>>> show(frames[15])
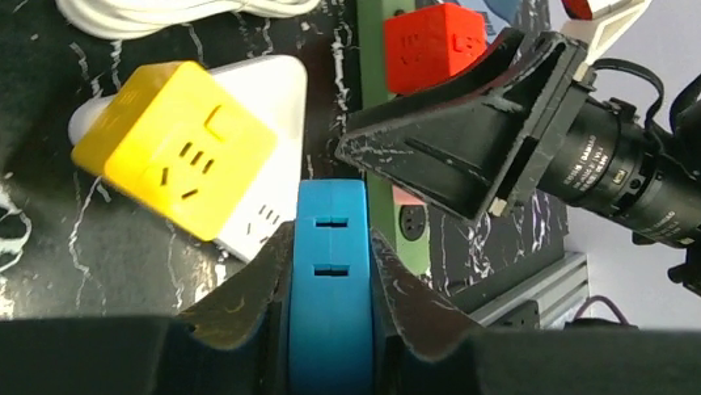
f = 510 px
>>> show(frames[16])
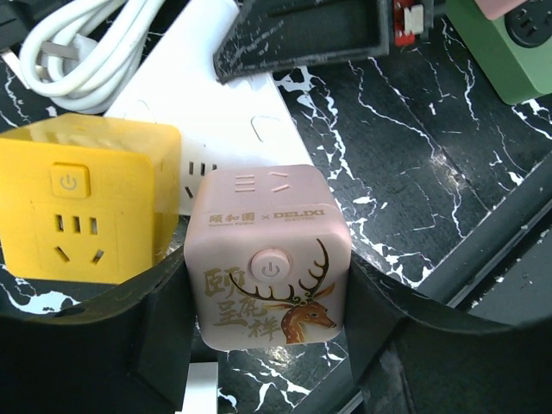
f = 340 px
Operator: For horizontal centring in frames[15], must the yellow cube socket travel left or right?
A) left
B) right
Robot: B) right
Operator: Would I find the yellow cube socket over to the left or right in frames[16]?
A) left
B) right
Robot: A) left
